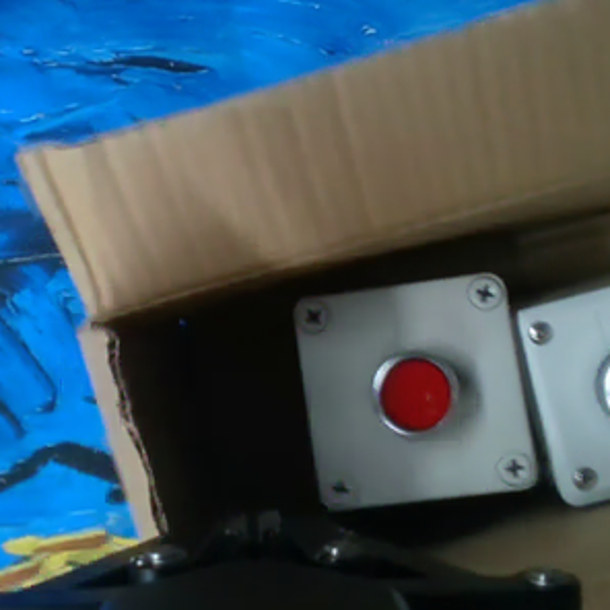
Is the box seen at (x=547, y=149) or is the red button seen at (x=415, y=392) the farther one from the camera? red button
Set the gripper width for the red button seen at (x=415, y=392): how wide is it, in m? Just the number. 0.024
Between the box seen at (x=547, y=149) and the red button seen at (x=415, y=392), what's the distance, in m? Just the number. 0.094
